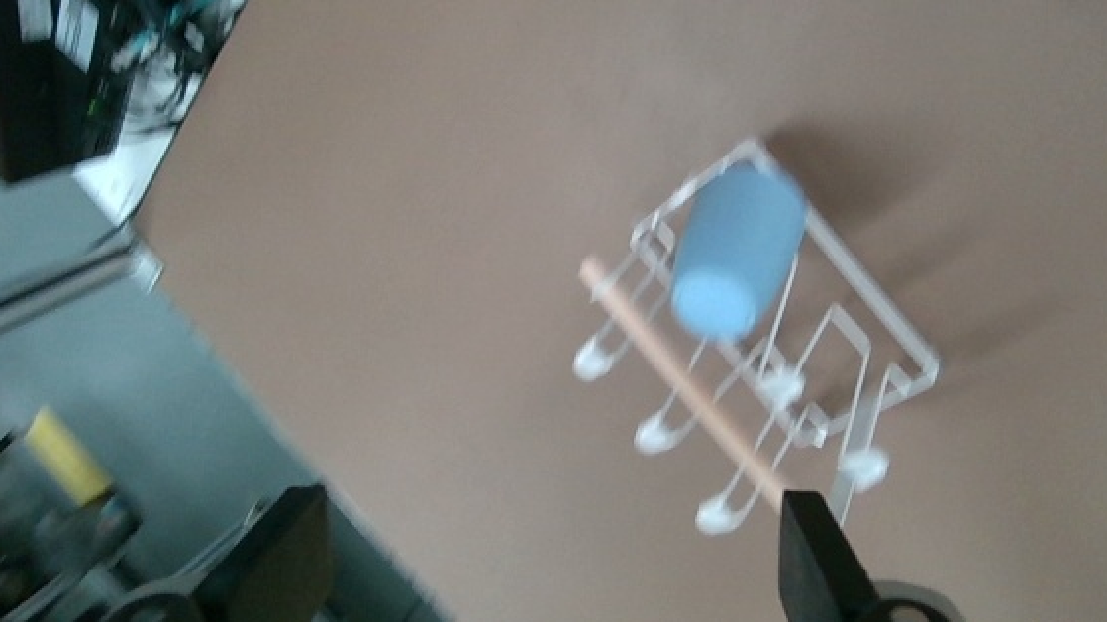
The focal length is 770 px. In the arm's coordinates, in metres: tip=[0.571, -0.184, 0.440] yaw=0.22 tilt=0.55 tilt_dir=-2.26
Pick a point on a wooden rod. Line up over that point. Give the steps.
Wooden rod: pixel (646, 337)
Spot straight below the gripper: (864, 95)
Offset right in the image ≈ -0.090 m
Offset up in the image ≈ -0.118 m
Image right, in the arm's axes = (cos(yaw), sin(yaw)) = (cos(0.22), sin(0.22)) = (0.976, 0.218)
Image up, in the arm's axes = (-sin(yaw), cos(yaw)) = (-0.218, 0.976)
Move = offset right × image right + offset up × image up = -0.090 × (0.976, 0.218) + (-0.118) × (-0.218, 0.976) = (-0.062, -0.135) m
Goal = tip + move = (0.571, -0.184) + (-0.062, -0.135) = (0.509, -0.319) m
Distance to move = √((-0.062)² + (-0.135)²) = 0.149 m
Lined up already (within 0.02 m)? 0.149 ≥ 0.02, so no
